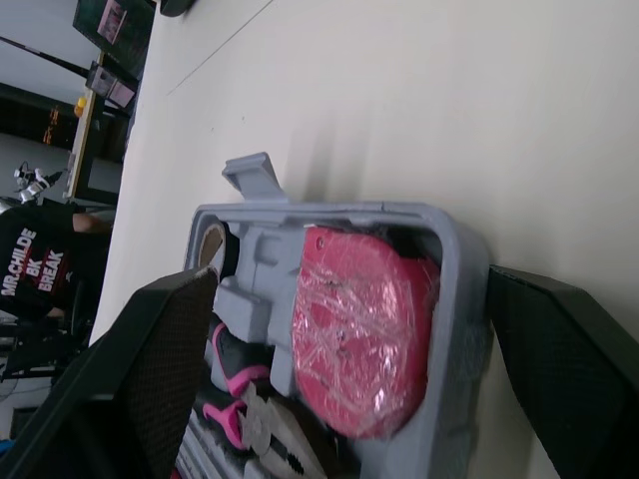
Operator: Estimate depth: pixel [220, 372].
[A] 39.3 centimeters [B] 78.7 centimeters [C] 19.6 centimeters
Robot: [C] 19.6 centimeters
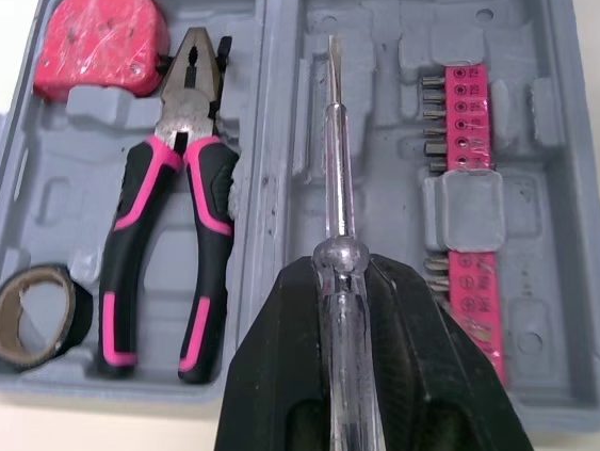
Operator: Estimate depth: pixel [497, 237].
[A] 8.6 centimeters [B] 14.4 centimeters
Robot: [B] 14.4 centimeters
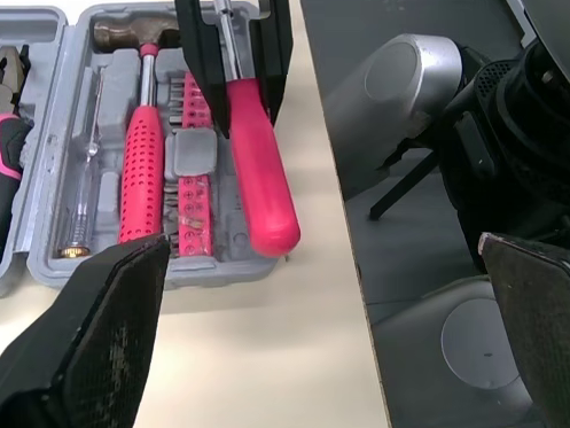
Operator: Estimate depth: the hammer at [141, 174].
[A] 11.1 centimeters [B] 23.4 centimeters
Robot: [B] 23.4 centimeters
